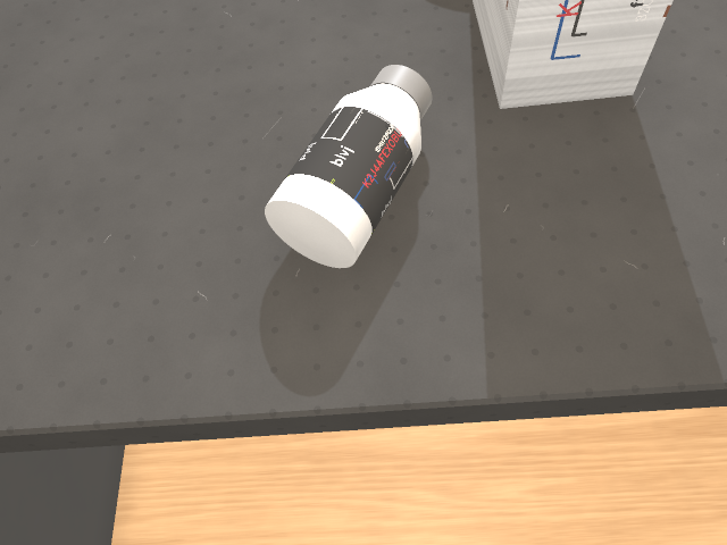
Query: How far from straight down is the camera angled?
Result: 29 degrees.
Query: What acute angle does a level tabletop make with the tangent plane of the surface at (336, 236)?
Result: 90 degrees.
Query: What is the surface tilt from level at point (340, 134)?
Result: 10 degrees.
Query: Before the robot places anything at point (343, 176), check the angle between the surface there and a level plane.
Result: 20 degrees.
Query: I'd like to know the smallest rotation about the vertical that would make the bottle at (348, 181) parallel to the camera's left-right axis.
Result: 63 degrees.
